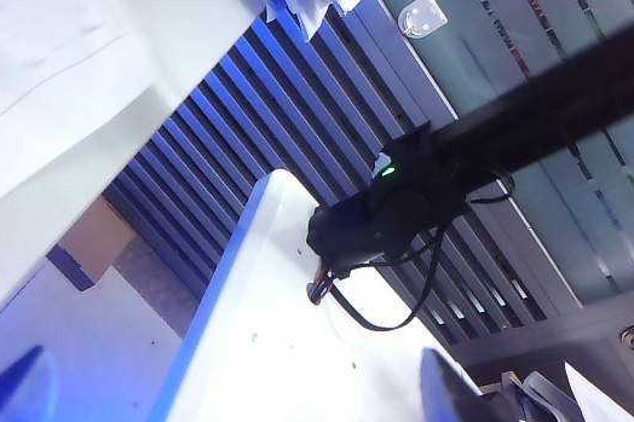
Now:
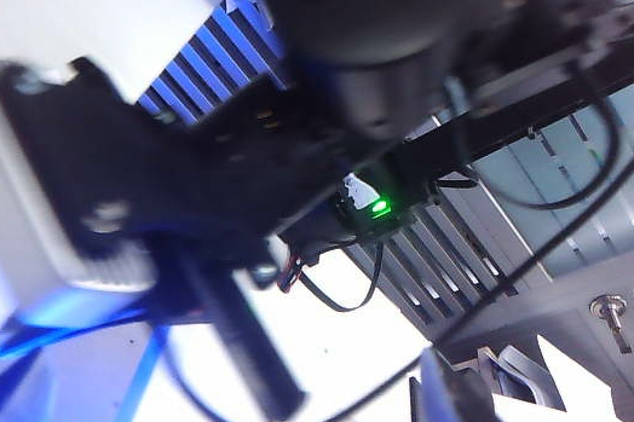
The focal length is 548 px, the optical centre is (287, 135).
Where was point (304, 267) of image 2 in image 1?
[335, 280]
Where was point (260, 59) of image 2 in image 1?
[294, 68]
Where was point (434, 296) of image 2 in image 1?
[459, 316]
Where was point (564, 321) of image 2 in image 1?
[593, 349]
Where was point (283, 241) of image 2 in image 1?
[314, 251]
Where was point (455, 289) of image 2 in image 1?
[481, 310]
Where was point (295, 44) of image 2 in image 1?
moved
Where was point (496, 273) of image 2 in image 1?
[525, 296]
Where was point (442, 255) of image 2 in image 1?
[469, 275]
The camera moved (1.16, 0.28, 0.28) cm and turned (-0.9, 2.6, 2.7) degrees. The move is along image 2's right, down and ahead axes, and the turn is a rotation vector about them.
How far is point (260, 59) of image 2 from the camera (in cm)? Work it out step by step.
In image 1: (294, 68)
Lens distortion: small
Corrected for the turn = (294, 68) rotated by (0.9, -2.6, -2.7) degrees = (266, 60)
Disparity in x = 266 − 260 = 6 px, too small to triangulate
Estimated depth ≈ 94.7 cm
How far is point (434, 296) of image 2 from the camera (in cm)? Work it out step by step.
In image 1: (459, 316)
Lens distortion: small
Corrected for the turn = (459, 316) rotated by (0.9, -2.6, -2.7) degrees = (439, 297)
Disparity in x = 439 − 434 = 5 px, too small to triangulate
Estimated depth ≈ 110.8 cm
